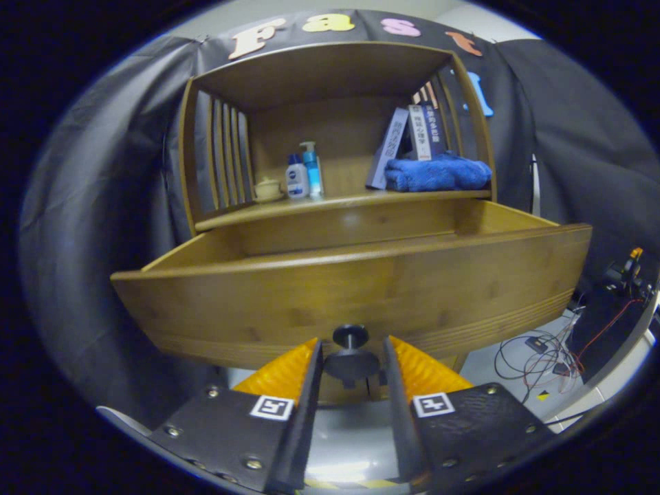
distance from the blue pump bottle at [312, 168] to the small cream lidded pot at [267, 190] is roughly 0.139 m
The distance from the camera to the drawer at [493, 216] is 0.278 m.
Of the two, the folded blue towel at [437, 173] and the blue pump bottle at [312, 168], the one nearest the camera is the folded blue towel.
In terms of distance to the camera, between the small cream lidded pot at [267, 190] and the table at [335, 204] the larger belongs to the small cream lidded pot.
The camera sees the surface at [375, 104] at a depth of 0.579 m.
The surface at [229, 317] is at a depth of 0.152 m.
